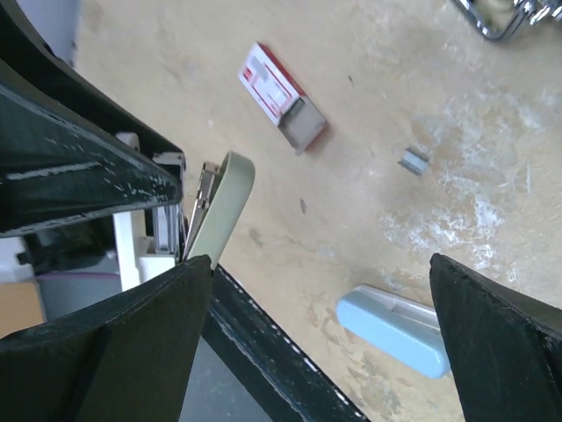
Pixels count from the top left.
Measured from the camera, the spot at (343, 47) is 31.3 cm away.
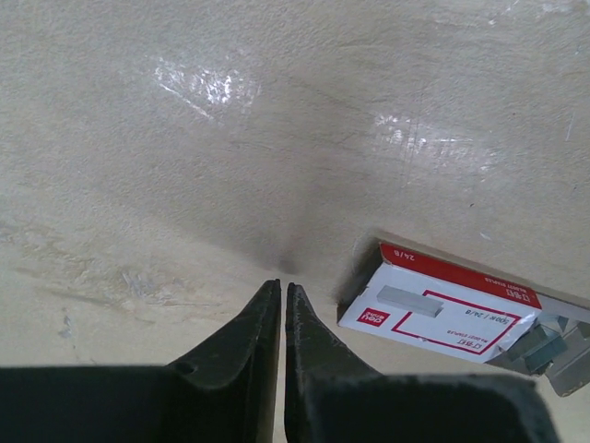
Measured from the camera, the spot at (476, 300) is 14.3 cm away.
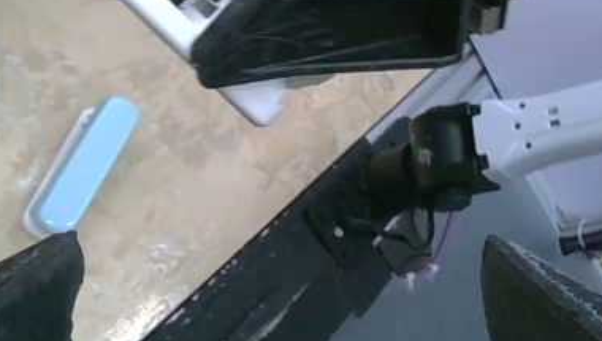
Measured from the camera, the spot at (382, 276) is 67.0 cm away.
